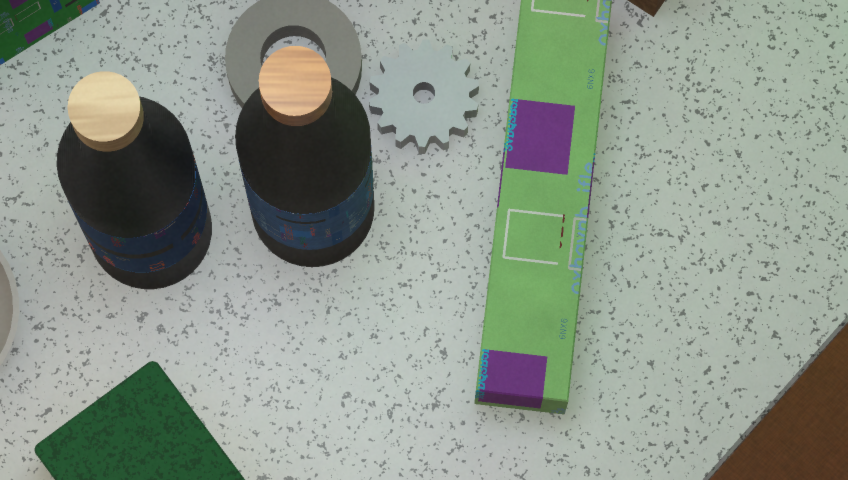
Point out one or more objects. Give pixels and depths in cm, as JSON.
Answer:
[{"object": "gear", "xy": [417, 78], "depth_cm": 151.8}, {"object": "bottle", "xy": [306, 160], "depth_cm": 134.9}]

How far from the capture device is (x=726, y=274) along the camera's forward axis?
4.960 feet

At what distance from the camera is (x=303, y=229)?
1.430m

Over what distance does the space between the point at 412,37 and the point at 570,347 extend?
7.17 inches

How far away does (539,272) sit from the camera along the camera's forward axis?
1.473m

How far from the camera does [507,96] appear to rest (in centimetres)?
153.1

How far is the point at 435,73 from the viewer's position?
1.518 metres

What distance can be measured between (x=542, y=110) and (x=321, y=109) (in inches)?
8.50

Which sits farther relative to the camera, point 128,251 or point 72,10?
point 72,10

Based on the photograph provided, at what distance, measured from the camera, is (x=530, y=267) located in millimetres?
1473

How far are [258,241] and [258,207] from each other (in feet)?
0.287

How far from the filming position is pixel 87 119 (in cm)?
128.9

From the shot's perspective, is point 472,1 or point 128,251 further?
point 472,1

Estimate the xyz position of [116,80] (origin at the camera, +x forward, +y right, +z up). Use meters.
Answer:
(1.293, -0.127, 0.066)

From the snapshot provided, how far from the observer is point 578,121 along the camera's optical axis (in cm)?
148.9

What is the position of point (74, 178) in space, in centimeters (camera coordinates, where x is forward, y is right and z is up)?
(136.1, -15.2, 2.7)

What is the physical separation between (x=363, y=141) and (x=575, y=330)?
0.159 metres
